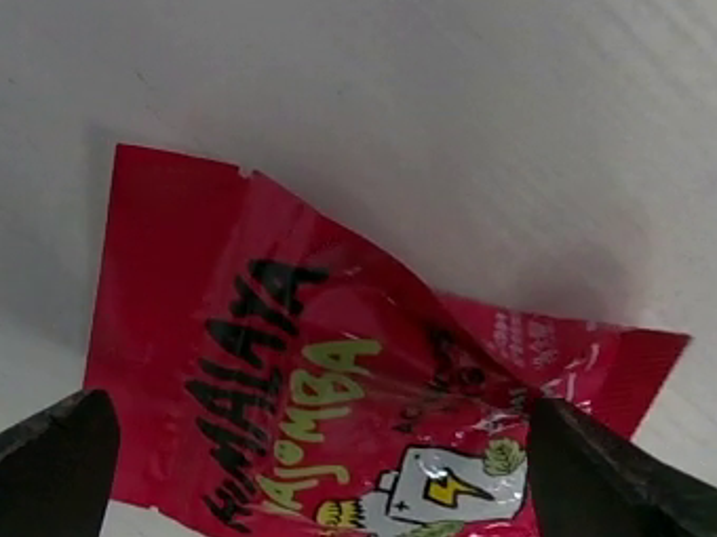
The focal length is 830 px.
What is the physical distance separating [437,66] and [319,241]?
0.034 meters

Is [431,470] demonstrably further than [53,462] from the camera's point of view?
Yes

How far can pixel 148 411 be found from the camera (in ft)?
0.527

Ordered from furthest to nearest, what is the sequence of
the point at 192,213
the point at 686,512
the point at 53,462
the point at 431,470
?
the point at 431,470 > the point at 192,213 > the point at 53,462 > the point at 686,512

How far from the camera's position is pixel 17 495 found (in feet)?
0.345

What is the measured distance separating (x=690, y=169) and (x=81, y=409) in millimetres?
108

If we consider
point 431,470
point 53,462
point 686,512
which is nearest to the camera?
point 686,512

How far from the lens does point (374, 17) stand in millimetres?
127

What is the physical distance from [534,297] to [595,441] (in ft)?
0.130

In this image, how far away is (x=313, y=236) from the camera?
139 mm

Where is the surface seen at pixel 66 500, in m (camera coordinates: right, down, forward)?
(-0.044, 0.035, 0.123)

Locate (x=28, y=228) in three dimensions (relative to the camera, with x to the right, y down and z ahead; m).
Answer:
(-0.058, -0.007, 0.146)

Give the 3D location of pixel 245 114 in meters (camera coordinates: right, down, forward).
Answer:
(-0.018, -0.024, 0.134)

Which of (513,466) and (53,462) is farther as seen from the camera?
(513,466)

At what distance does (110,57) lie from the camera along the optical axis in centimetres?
13.1

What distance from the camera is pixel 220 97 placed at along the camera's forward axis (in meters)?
0.133

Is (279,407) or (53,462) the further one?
(279,407)

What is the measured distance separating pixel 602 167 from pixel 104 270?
8.7 centimetres

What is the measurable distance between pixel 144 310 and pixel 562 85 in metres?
0.081

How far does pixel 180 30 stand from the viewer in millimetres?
129

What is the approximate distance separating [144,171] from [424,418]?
0.218 ft

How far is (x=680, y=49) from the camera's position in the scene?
0.424 feet

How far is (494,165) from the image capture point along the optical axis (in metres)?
0.138
